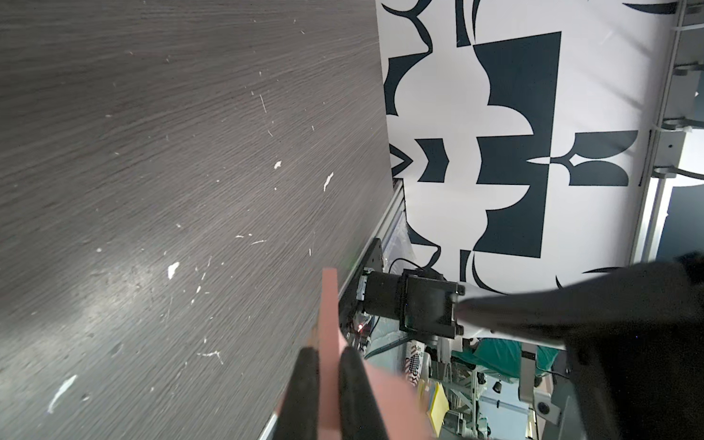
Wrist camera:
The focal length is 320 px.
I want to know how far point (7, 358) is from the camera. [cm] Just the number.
13.1
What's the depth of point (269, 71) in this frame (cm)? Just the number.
27.9
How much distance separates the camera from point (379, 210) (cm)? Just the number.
62.7
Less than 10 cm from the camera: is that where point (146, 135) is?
no
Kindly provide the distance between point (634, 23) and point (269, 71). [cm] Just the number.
57.2
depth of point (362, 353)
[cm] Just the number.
54.2
